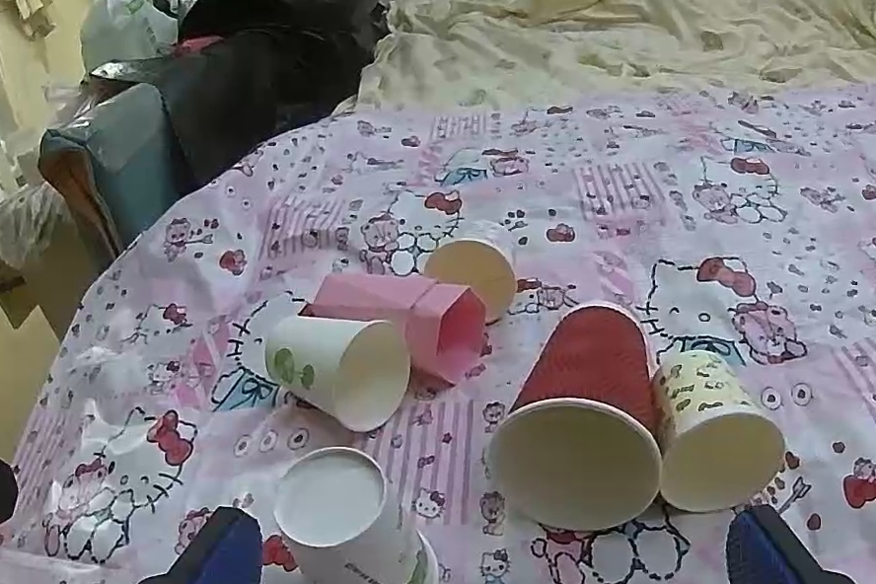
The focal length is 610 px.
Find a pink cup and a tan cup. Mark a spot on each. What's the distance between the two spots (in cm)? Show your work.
Pink cup: pixel (438, 318), depth ~ 38.7 cm
Tan cup: pixel (723, 447), depth ~ 28.6 cm
Difference across the image ~ 16.5 cm
Depth difference = 38.7 - 28.6 = 10.1 cm
Distance = sqrt(difference across the image**2 + depth difference**2) = sqrt(16.5**2 + 10.1**2) = 19.3 cm
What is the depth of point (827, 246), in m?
0.465
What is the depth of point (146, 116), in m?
0.587
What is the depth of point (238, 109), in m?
0.830
